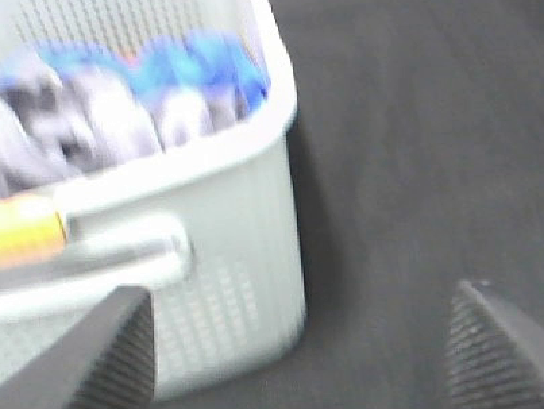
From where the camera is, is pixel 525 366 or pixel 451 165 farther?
pixel 451 165

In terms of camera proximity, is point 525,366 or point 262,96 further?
point 262,96

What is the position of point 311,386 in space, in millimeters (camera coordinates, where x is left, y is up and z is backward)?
(-25, -115, -433)

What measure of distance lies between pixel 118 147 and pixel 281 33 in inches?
13.14

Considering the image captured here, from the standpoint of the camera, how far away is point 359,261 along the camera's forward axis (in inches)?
19.41

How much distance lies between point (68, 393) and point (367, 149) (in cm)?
50.5

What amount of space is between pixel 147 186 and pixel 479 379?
22.3cm

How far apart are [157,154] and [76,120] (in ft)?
0.352

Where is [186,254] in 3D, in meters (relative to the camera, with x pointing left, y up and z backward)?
(0.043, -0.025, -0.344)

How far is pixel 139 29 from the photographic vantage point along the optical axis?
2.071 feet

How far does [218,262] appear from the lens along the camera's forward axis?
36.0cm

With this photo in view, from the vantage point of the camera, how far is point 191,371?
1.392 ft

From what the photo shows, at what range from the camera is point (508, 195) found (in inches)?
20.36

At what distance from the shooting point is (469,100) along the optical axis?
1.963 feet

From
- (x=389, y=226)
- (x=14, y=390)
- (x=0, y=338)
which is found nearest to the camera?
(x=14, y=390)

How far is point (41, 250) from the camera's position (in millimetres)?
308

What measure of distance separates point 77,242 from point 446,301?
258 millimetres

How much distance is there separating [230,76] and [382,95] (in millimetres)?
161

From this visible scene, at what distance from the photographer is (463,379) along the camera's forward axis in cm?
11.2

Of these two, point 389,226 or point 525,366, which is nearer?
point 525,366

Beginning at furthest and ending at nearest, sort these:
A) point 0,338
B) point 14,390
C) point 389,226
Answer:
point 389,226 → point 0,338 → point 14,390

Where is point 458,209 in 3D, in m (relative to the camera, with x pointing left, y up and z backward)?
(-0.145, -0.004, -0.514)

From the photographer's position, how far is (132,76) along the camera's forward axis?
548 mm
